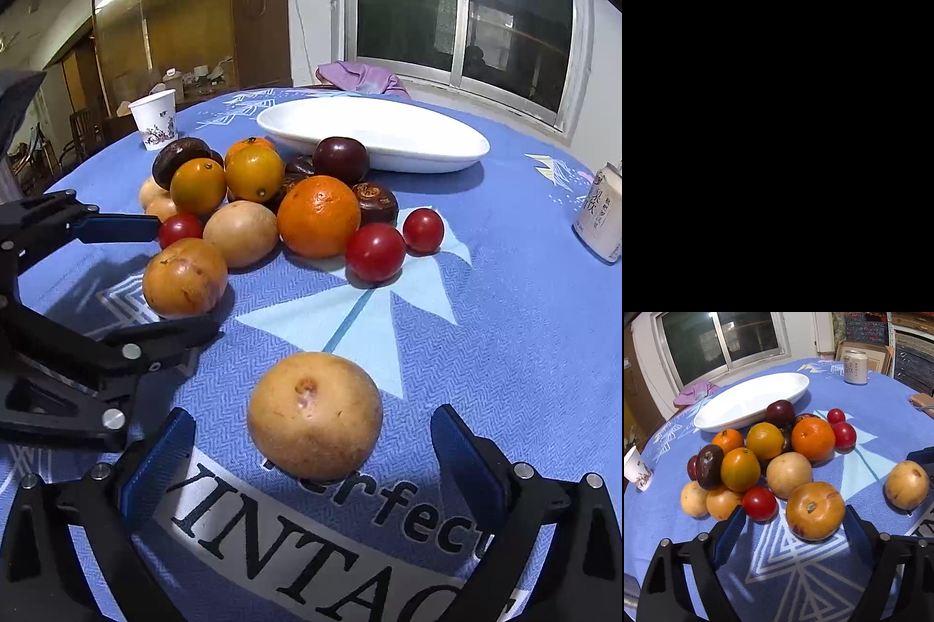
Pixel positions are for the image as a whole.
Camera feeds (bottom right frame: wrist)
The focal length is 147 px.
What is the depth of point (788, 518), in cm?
10.1
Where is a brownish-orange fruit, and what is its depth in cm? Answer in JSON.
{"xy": [815, 510], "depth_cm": 9.3}
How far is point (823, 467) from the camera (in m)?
0.158
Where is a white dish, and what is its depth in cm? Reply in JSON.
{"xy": [753, 395], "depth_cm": 32.6}
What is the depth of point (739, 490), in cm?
12.1
